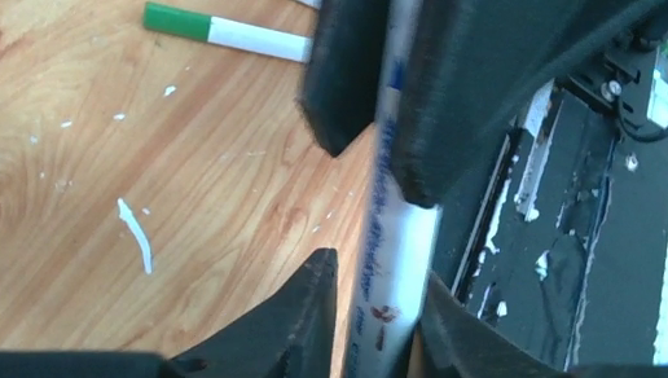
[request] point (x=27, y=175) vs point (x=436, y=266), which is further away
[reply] point (x=436, y=266)
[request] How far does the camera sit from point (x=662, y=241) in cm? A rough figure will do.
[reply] 33
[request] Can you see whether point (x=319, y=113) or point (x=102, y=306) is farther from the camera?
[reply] point (x=102, y=306)
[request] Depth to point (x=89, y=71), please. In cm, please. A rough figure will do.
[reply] 25
